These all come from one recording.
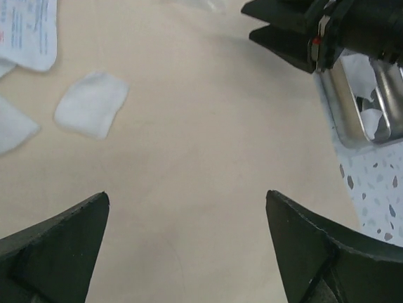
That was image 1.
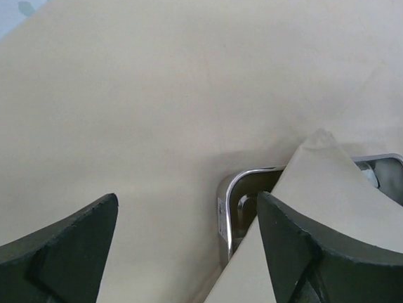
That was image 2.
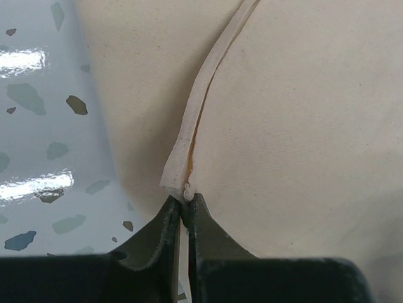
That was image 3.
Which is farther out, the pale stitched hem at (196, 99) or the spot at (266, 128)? the spot at (266, 128)
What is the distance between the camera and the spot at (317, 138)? 21.7 centimetres
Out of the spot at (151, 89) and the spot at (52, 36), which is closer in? the spot at (52, 36)
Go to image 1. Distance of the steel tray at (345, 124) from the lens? 40.2 centimetres
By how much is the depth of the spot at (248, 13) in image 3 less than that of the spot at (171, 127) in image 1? 11.5 centimetres
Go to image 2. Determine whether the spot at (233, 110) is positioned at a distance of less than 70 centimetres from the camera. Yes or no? yes
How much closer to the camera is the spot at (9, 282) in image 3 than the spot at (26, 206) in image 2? 21.1 centimetres
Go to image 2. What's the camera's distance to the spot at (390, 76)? 37.2 centimetres
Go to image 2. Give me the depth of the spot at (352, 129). 35.0 centimetres
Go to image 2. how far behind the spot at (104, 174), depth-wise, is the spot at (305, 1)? 7.2 centimetres
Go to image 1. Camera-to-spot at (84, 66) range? 26.6 centimetres
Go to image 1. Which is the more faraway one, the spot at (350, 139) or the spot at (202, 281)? the spot at (350, 139)
